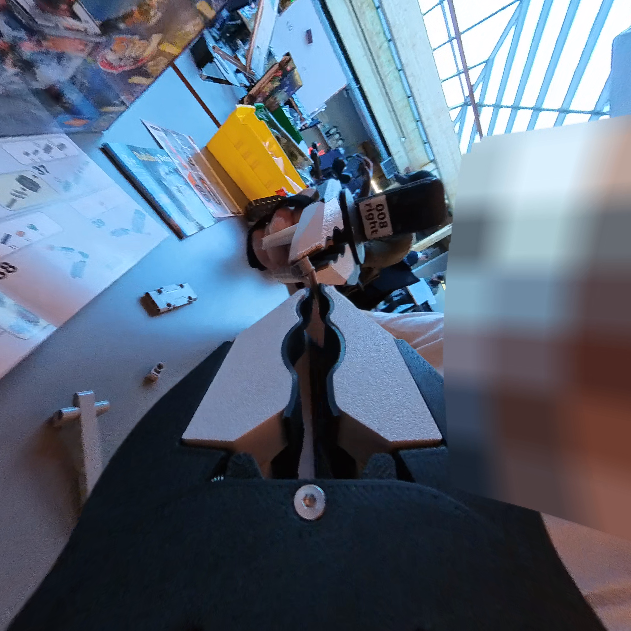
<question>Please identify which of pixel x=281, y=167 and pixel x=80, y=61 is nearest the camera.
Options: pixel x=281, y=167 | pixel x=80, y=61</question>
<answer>pixel x=80, y=61</answer>
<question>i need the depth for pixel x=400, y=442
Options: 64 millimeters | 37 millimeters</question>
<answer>64 millimeters</answer>
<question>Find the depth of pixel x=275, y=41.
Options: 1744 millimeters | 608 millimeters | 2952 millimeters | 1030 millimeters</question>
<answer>2952 millimeters</answer>
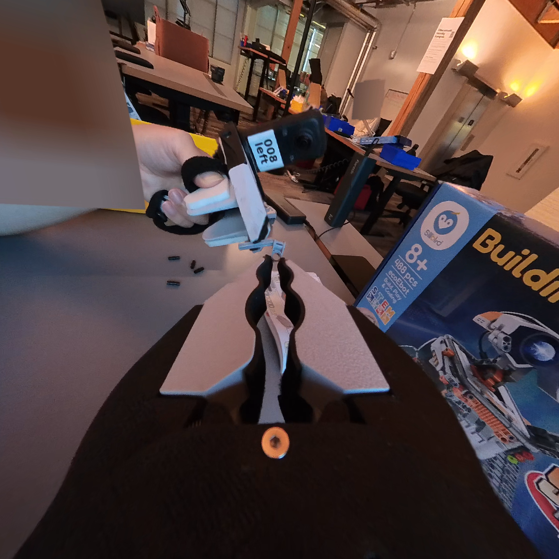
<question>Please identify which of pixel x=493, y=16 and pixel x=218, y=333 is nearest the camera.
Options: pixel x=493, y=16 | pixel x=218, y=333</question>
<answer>pixel x=218, y=333</answer>
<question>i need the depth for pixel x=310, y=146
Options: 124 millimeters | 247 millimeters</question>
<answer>247 millimeters</answer>
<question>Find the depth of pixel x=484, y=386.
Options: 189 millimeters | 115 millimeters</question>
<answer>189 millimeters</answer>
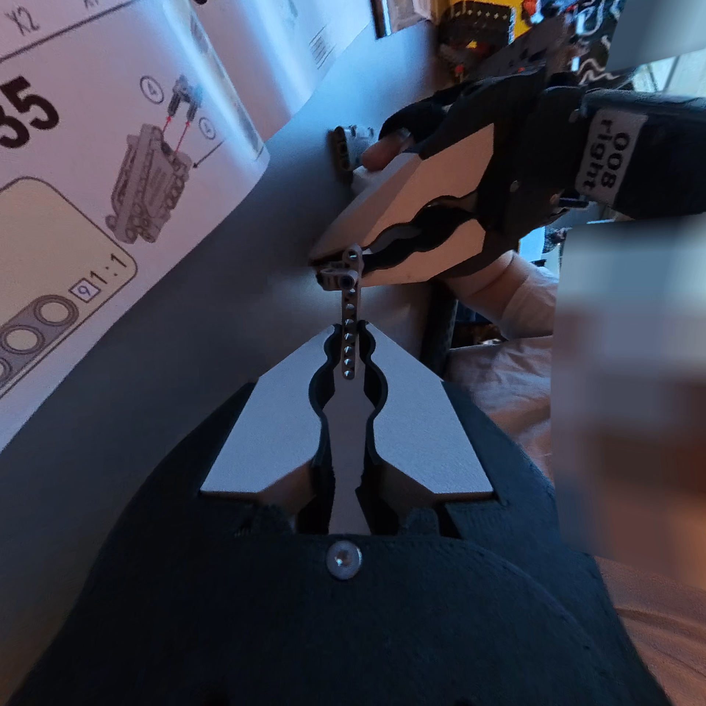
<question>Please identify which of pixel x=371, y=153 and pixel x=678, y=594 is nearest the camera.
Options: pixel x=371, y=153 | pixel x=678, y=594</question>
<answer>pixel x=371, y=153</answer>
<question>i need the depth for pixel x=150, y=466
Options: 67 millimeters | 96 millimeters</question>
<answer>96 millimeters</answer>
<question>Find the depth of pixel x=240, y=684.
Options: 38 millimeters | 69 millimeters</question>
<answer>38 millimeters</answer>
